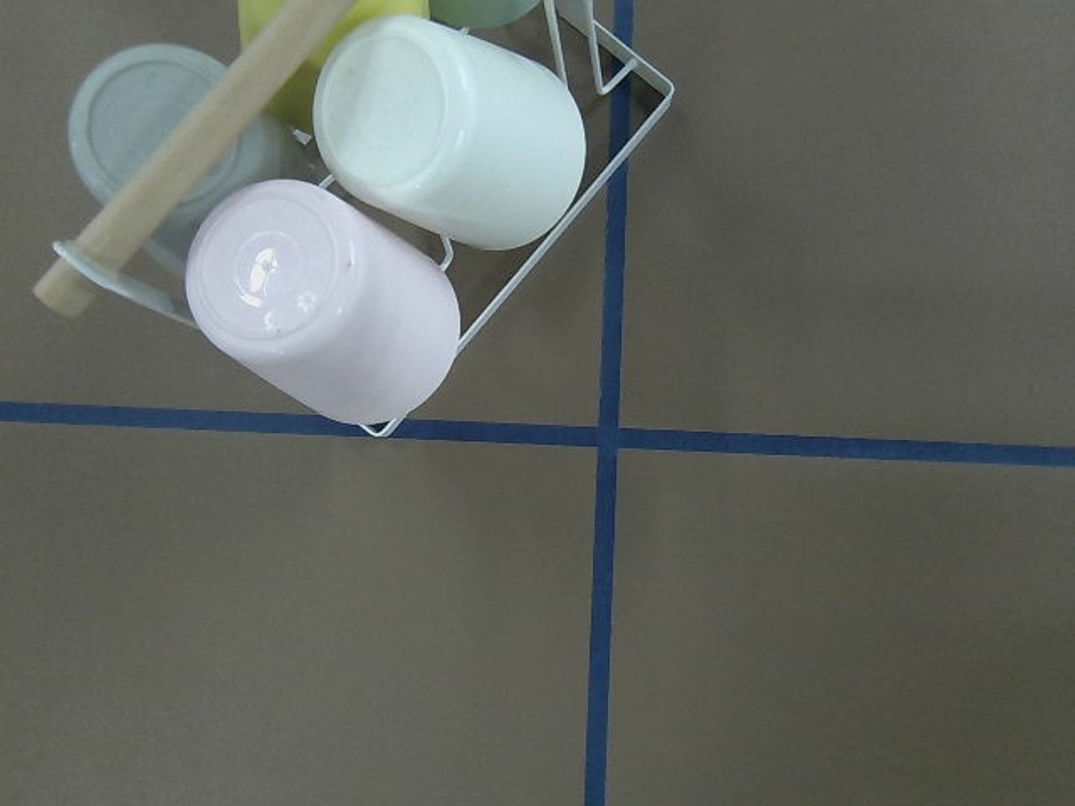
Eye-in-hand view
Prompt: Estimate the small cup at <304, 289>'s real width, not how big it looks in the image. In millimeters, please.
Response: 60 millimeters

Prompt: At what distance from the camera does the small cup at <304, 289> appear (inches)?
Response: 9.0 inches

